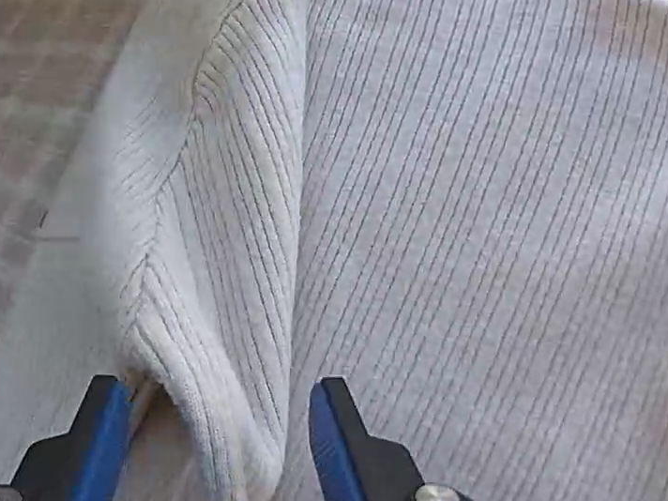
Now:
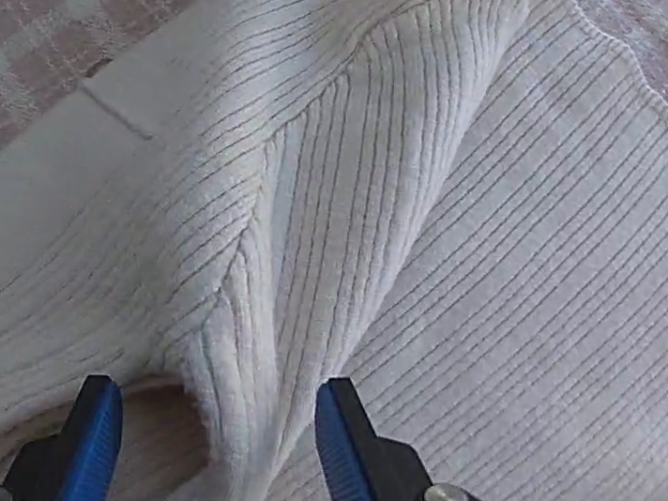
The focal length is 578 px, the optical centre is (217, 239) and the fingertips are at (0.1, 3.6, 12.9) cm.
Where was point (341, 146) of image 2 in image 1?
[210, 167]
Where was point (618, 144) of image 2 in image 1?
[444, 14]
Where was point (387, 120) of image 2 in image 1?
[230, 128]
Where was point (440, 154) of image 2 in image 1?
[278, 125]
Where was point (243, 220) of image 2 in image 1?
[146, 247]
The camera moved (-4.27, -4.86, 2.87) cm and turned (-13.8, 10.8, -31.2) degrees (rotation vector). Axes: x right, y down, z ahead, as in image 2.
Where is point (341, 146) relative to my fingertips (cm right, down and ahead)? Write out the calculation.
Match in image 1: (210, 167)
Lens distortion: small
With the camera's turn undone = (210, 167) rotated by (13.8, -10.8, 31.2) degrees = (182, 0)
Parallax in x = 182 − 341 = -159 px
Pixels from centre = 182 − 217 = -35 px
Depth = (focal length × move right − pixels from centre × move ahead) ÷ parallax = (578 × (-4.27) − (-35) × 2.87) ÷ (-159) = (-2468.06 − (-100.45)) ÷ (-159) = -2367.61 ÷ (-159) = 14.9 cm
Right of the camera = (x − centre x) × depth ÷ focal length = (341 − 217) × 14.9 ÷ 578 = 3.2 cm
Down from the camera = (y − centre y) × depth ÷ focal length = (146 − 239) × 14.9 ÷ 578 = -2.4 cm
Offset = (right, down, depth) − fingertips = (3.2, -2.4, 14.9) − (0.1, 3.6, 12.9) = (3.1, -6.0, 2.0) cm
Between the fingers? no
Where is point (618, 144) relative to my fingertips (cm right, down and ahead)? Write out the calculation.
Match in image 1: (444, 14)
Lens distortion: too large to triangulate
Depth by eye ≈ 15.6 cm
Right of the camera ≈ 13.3 cm
Down from the camera ≈ -3.2 cm
Offset = (right, down, depth) − fingertips = (13.3, -3.2, 15.6) − (0.1, 3.6, 12.9) = (13.2, -6.8, 2.7) cm
Between the fingers? no
